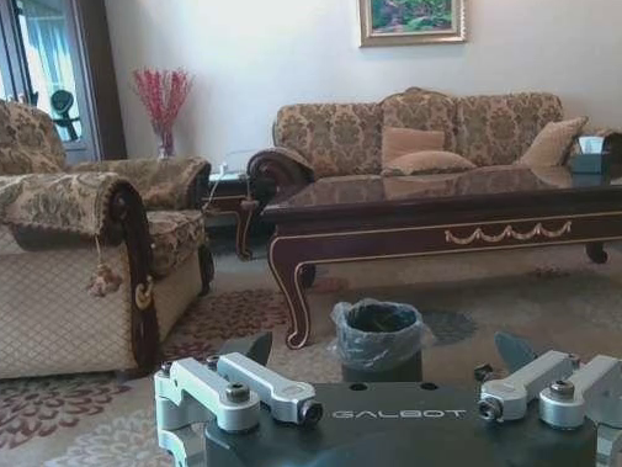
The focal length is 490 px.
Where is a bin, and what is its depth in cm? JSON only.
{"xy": [381, 340], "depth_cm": 116.5}
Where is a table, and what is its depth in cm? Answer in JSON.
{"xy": [492, 205], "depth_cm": 166.3}
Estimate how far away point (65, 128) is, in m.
3.212
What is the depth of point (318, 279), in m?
2.552
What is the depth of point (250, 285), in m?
2.495
